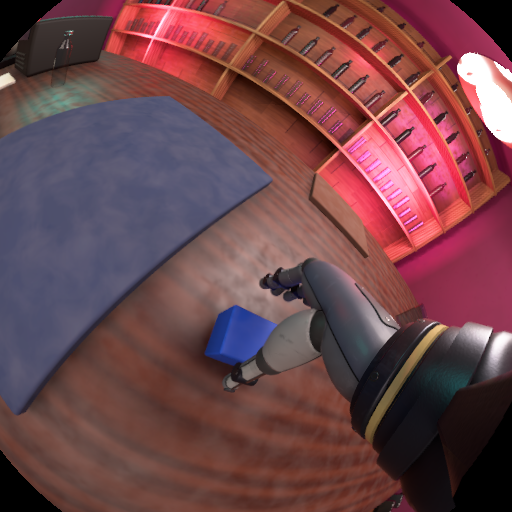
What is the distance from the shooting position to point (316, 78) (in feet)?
4.262

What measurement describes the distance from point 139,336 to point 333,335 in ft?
0.651

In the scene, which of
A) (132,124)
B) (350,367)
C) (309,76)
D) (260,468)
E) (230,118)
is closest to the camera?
(350,367)

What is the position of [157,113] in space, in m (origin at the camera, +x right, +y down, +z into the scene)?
(-0.237, -0.343, 0.334)

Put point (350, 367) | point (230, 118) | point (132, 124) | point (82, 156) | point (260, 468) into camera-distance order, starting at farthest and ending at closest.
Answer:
1. point (230, 118)
2. point (132, 124)
3. point (82, 156)
4. point (260, 468)
5. point (350, 367)

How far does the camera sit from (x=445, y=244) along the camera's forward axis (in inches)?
63.21

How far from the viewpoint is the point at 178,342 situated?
198 mm

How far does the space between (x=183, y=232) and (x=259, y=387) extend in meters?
0.233

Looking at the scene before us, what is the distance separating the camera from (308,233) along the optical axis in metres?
0.478

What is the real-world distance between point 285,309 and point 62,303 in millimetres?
313

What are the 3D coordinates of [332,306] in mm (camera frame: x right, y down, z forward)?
(38, 25, 88)

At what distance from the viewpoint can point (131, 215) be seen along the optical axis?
0.673 ft

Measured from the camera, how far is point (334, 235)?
57.2cm

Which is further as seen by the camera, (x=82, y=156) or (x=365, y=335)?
(x=82, y=156)

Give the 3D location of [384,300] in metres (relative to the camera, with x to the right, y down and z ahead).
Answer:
(0.486, 0.168, 0.607)

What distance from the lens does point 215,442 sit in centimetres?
15.1

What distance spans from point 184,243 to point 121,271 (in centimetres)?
9.1

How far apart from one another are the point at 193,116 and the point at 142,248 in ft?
1.404

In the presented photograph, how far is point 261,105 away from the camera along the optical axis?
168.4cm

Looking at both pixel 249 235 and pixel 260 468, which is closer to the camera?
pixel 260 468

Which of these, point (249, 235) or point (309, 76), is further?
point (309, 76)

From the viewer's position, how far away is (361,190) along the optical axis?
6.464 feet

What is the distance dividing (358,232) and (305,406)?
2.095 feet
